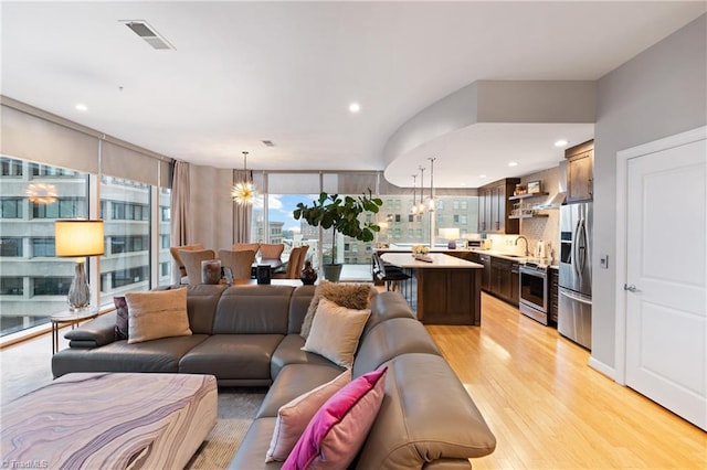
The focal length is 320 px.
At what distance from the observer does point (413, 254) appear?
5926mm

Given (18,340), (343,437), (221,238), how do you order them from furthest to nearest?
(221,238) → (18,340) → (343,437)

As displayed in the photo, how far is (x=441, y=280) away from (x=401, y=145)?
210 centimetres

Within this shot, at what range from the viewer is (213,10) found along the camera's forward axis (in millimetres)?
2215

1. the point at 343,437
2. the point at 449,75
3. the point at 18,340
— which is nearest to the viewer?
the point at 343,437

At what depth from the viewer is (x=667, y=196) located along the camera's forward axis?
8.46ft

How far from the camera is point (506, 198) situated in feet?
22.4

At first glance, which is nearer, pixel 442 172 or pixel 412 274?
pixel 412 274

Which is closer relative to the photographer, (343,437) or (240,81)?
(343,437)

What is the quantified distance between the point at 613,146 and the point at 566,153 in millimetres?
1211

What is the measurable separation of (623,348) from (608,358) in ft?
0.85

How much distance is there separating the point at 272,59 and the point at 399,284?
427 cm

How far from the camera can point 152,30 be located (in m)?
2.43

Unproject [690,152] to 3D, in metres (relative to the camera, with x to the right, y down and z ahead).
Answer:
(2.53, -0.62, 2.41)

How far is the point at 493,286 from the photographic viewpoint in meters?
6.61

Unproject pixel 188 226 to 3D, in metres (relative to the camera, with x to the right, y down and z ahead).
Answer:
(-3.80, -0.19, 7.37)

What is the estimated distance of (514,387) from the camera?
290cm

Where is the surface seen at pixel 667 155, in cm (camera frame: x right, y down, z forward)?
(252, -64, 257)

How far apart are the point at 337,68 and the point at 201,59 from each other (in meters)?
1.20

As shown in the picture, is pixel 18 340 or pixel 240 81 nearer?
pixel 240 81

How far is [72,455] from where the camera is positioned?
1424mm

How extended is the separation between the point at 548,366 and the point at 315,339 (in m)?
2.54

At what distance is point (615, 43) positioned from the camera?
103 inches
